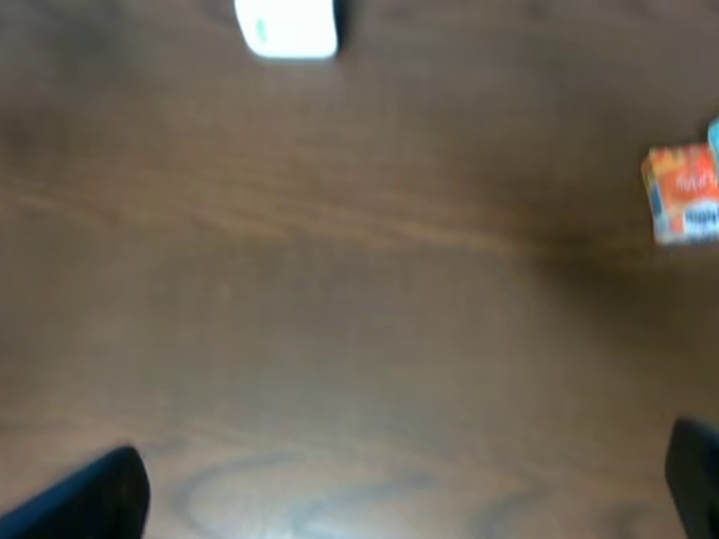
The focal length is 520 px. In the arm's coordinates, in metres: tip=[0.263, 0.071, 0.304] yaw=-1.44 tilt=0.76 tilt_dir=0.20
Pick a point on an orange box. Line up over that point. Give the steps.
Orange box: at (692, 215)
Going straight down, the gripper lands at: (418, 462)
Error right in the image ≈ 0.218 m
Error up in the image ≈ 0.186 m
Image right, in the arm's axes = (cos(yaw), sin(yaw)) = (cos(-1.44), sin(-1.44)) = (0.130, -0.991)
Image up, in the arm's axes = (-sin(yaw), cos(yaw)) = (0.991, 0.130)
Move = error right × image right + error up × image up = 0.218 × (0.130, -0.991) + 0.186 × (0.991, 0.130) = (0.213, -0.192) m
Target = tip + move = (0.263, 0.071) + (0.213, -0.192) = (0.476, -0.121) m
Distance to move = √(0.213² + (-0.192)²) = 0.287 m
Lined up already (within 0.02 m)? 0.287 ≥ 0.02, so no
